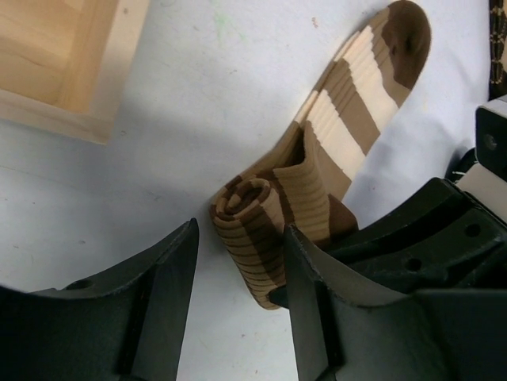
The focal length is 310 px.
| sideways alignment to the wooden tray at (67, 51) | Left: 0.058 metres. |
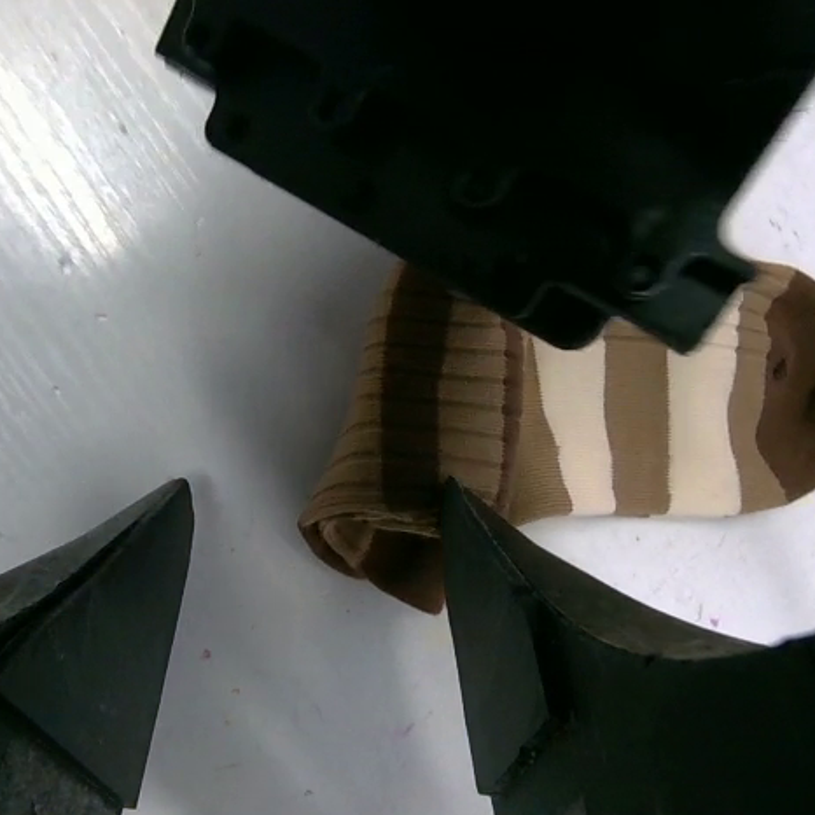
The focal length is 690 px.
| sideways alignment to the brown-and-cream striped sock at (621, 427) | Right: 0.090 metres. |
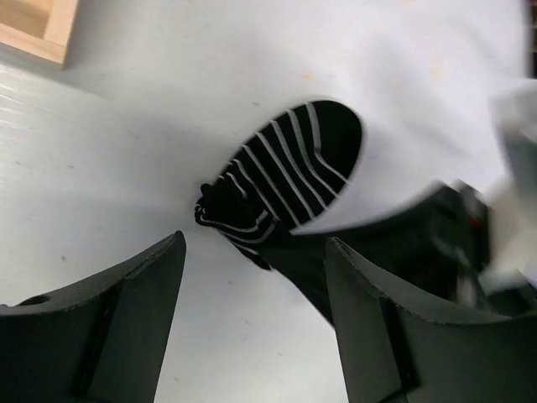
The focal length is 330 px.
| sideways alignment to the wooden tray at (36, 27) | Left: 0.096 metres. |
